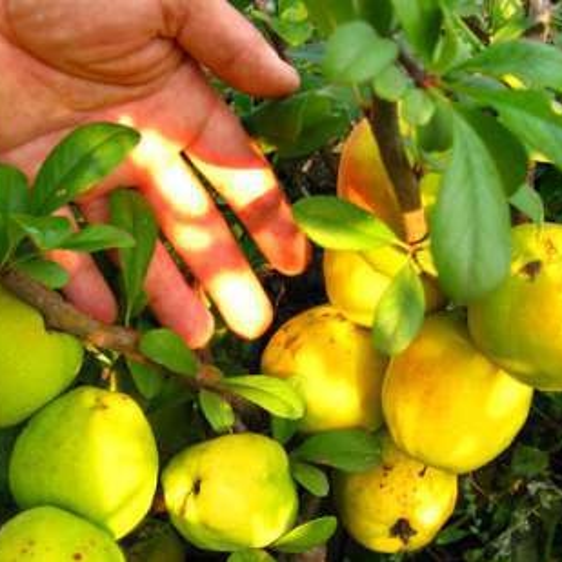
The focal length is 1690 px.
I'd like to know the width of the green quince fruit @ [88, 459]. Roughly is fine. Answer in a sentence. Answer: That'd be about 0.05 m.
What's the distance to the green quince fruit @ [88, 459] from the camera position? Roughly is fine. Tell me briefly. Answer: About 0.58 m.
